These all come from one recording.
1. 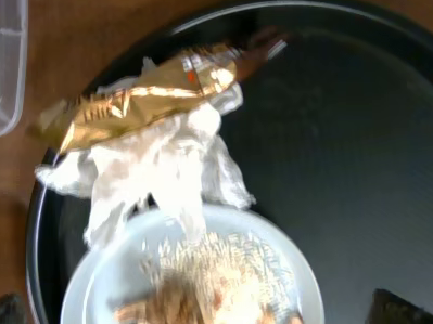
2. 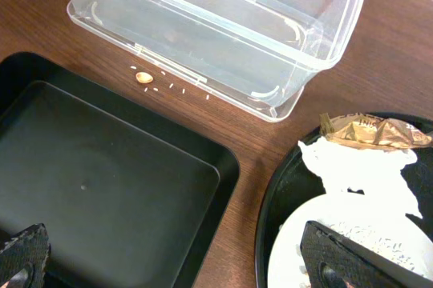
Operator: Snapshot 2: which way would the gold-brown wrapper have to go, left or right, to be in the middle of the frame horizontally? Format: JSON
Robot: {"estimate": "left"}
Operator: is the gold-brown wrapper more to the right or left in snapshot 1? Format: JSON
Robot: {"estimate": "left"}
